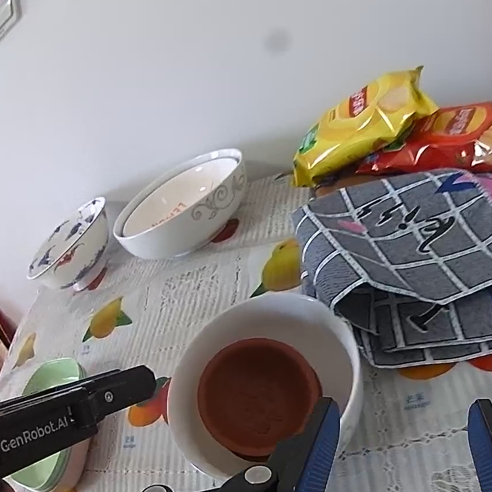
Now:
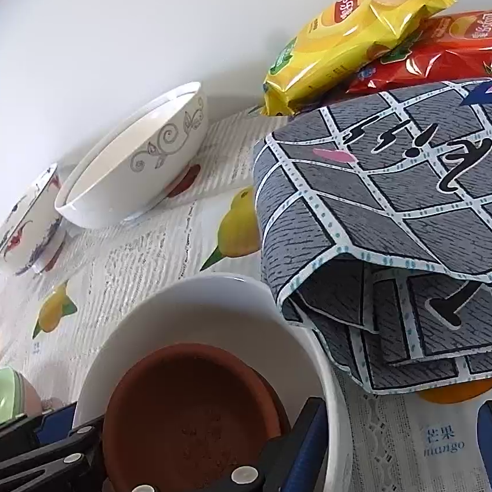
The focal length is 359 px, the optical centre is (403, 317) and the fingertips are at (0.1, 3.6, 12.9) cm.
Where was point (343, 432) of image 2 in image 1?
[359, 395]
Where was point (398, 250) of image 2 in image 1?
[391, 284]
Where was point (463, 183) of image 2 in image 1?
[434, 247]
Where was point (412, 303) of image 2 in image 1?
[399, 318]
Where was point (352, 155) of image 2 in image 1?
[363, 227]
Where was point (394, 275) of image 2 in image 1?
[388, 302]
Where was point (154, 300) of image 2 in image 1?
[233, 311]
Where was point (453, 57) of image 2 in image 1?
[435, 150]
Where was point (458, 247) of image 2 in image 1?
[426, 285]
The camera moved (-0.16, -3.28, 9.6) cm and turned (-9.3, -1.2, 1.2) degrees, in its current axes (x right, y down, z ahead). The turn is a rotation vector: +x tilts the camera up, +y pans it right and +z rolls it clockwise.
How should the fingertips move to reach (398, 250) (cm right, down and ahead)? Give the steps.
Same point in image 1: (391, 284)
Lens distortion: small
Corrected for the turn = (391, 284) rotated by (9.3, 1.2, -1.2) degrees = (397, 224)
Parallax in y = 224 − 250 = -26 px
Pixels from centre = 224 − 317 = -93 px
Depth = (focal length × move down − pixels from centre × move ahead) / parallax = (359 × (-3.28) − (-93) × 9.6) / (-26) = (-1177.52 − (-892.8)) / (-26) = -284.72 / (-26) = 11.0 cm
Right of the camera = (x − centre x) × depth / focal length = (398 − 403) × 11.0 / 359 = -0.2 cm
Down from the camera = (y − centre y) × depth / focal length = (250 − 317) × 11.0 / 359 = -2.1 cm
Offset = (right, down, depth) − fingertips = (-0.2, -2.1, 11.0) − (0.1, 3.6, 12.9) = (-0.3, -5.7, -1.9) cm
Between the fingers? no
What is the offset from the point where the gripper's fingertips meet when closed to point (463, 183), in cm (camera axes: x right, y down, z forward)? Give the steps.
Same point in image 1: (434, 247)
Lens distortion: too large to triangulate
Depth by eye ≈ 16.6 cm
Right of the camera ≈ 2.9 cm
Down from the camera ≈ -6.6 cm
Offset = (right, down, depth) − fingertips = (2.9, -6.6, 16.6) − (0.1, 3.6, 12.9) = (2.8, -10.2, 3.7) cm
Between the fingers? no
